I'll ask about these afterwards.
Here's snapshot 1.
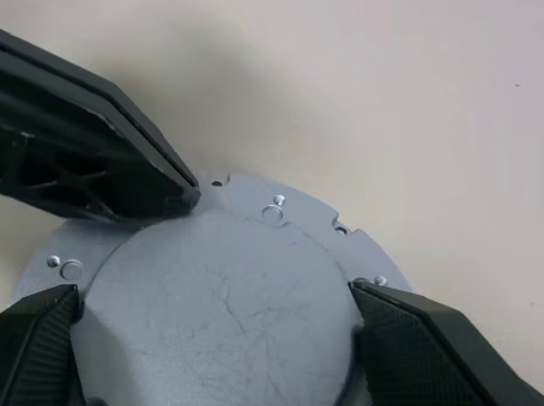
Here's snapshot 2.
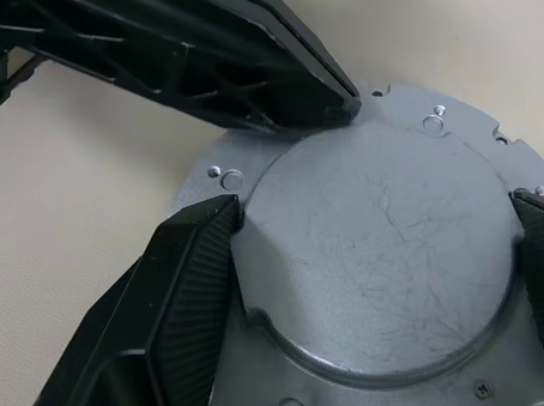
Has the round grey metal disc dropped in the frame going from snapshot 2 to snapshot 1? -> yes
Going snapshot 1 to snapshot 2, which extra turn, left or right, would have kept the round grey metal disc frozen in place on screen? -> right
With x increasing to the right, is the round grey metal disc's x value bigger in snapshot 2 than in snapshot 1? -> yes
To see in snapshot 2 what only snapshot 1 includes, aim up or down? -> up
